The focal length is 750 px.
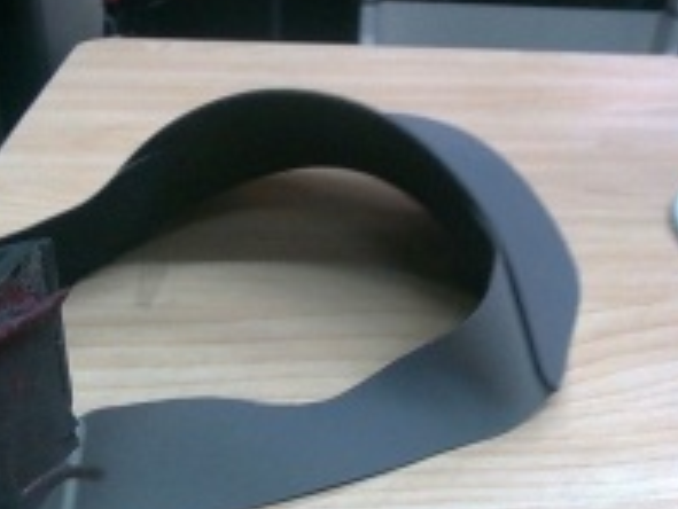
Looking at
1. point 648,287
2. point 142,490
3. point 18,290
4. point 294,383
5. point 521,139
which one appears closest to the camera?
point 18,290

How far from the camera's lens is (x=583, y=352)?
0.24 meters

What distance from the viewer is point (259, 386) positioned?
216 mm

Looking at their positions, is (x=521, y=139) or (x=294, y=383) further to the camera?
(x=521, y=139)

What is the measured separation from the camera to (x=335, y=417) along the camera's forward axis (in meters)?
0.20

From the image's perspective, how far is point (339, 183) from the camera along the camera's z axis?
1.097 ft

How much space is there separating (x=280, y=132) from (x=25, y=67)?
4.547ft

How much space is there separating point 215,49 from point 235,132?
308 mm

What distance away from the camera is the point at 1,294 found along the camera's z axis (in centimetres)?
7.9

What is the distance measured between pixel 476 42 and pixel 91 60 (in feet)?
4.74

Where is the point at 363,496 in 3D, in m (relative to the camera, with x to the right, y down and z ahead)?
(0.006, 0.059, 0.182)

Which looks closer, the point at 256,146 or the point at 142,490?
the point at 142,490

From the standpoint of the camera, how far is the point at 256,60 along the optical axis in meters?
0.50

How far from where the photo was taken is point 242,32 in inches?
67.29

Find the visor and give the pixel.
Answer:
[486, 266]

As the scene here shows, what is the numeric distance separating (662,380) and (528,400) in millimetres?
50

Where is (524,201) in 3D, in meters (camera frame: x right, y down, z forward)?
(0.075, -0.021, 0.299)

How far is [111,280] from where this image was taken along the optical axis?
26.1cm
